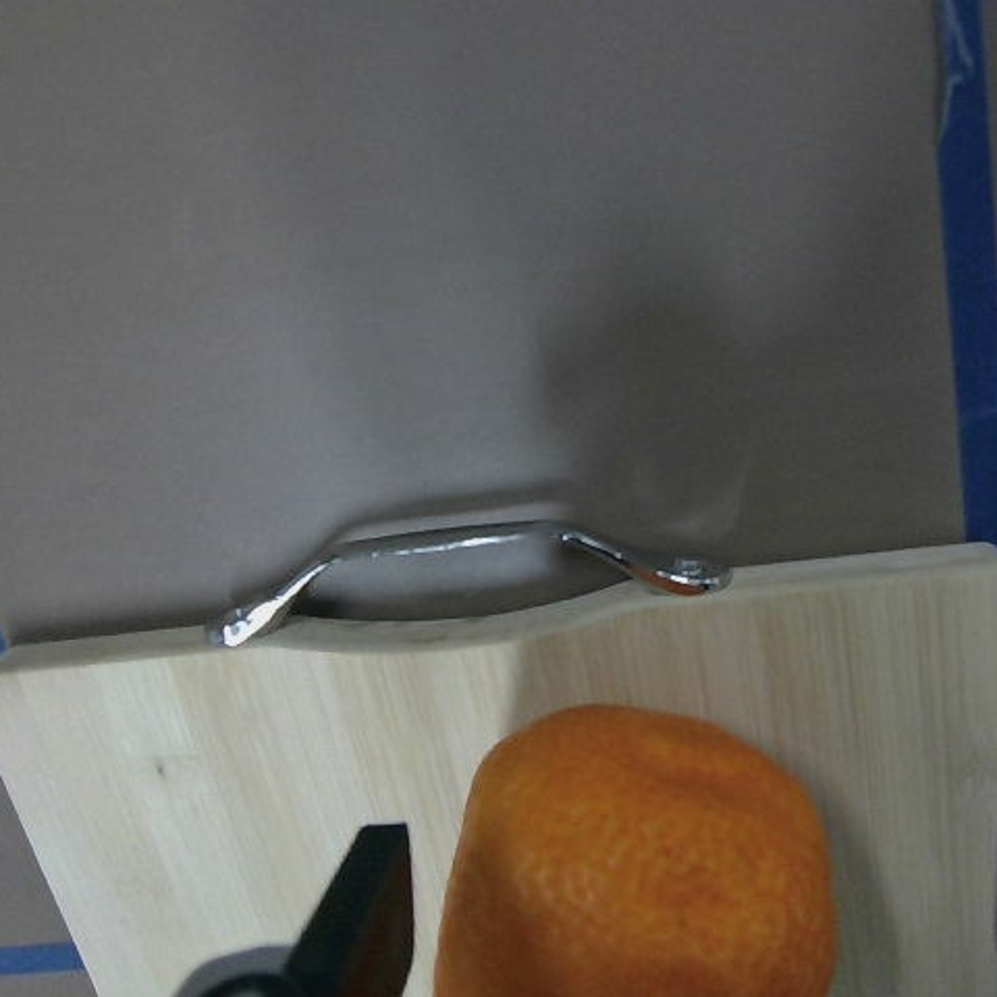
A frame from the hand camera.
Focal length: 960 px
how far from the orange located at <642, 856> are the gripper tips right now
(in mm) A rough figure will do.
17 millimeters.
